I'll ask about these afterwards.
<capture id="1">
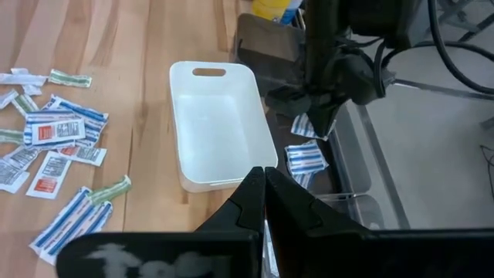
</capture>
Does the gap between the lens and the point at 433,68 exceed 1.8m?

yes

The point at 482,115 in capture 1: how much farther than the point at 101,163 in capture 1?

2.108m

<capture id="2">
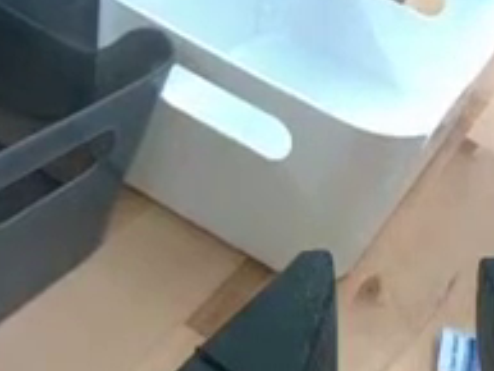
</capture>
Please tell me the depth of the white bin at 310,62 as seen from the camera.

0.474m

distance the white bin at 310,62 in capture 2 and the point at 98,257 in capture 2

0.197m

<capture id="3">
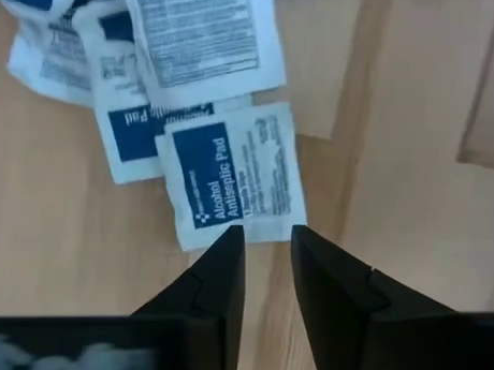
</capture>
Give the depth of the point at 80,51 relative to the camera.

0.122m

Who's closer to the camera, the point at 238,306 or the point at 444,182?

the point at 238,306

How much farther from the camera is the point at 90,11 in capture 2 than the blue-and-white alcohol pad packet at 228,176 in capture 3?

0.218m

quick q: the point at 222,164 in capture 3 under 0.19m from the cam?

yes

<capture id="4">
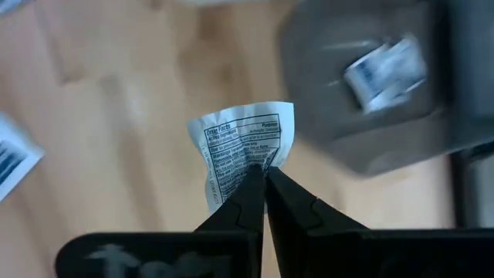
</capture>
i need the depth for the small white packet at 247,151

0.121m

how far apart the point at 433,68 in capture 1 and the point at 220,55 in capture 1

2.935m

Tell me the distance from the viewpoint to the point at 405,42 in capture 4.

0.257m

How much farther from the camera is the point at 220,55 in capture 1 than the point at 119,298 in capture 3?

0.388m

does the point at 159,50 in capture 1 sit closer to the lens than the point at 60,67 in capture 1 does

no

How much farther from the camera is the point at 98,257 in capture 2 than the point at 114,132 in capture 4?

0.128m

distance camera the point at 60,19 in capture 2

0.355m

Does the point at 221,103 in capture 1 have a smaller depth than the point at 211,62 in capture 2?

no

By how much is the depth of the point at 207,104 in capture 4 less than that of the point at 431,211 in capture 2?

0.193m

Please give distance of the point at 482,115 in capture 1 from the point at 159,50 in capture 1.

3.216m

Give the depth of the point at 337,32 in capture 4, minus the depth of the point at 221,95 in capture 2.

-0.076m

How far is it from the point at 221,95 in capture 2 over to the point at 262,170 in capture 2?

0.032m

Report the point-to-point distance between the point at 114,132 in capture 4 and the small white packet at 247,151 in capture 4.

0.135m

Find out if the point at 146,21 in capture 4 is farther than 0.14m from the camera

yes

